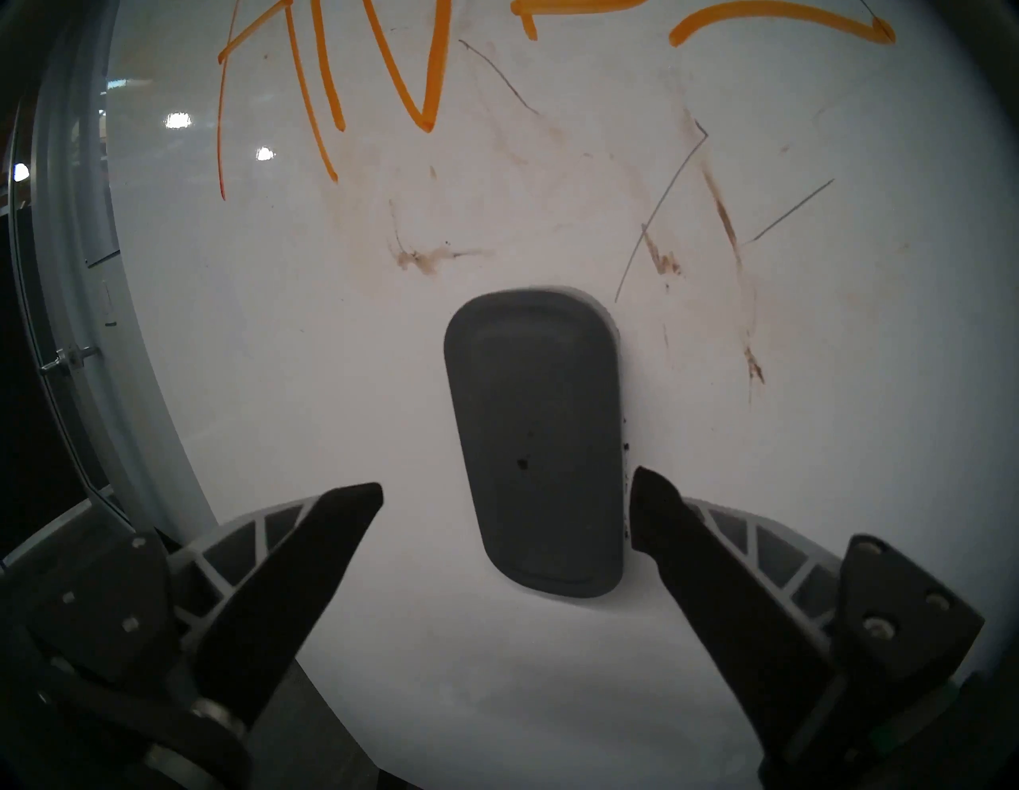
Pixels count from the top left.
The dark grey eraser is roughly 5.8 cm across.
The whiteboard sits 19.4 cm from the camera.
